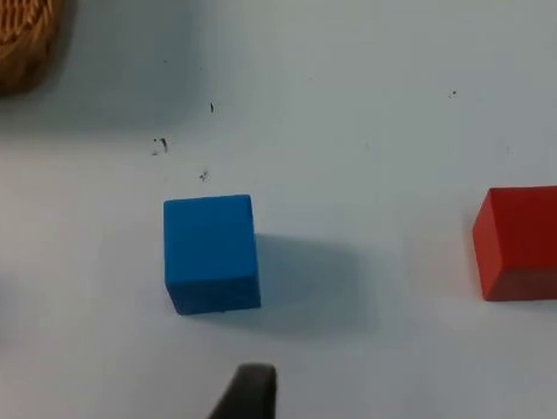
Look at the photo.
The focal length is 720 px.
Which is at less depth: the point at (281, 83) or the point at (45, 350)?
The point at (45, 350).
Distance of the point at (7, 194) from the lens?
About 474 mm.
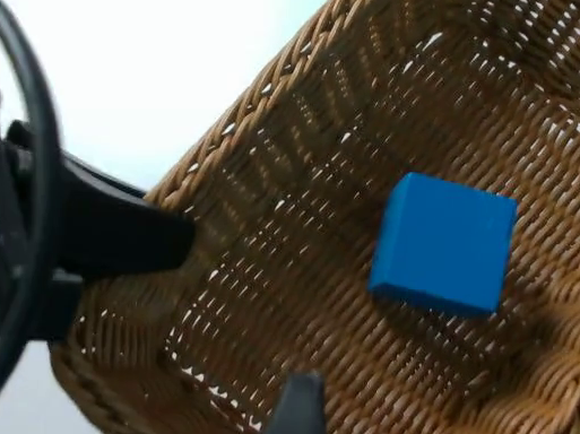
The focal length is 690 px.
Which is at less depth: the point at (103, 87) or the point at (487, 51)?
The point at (487, 51).
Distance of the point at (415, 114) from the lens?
About 379 mm.
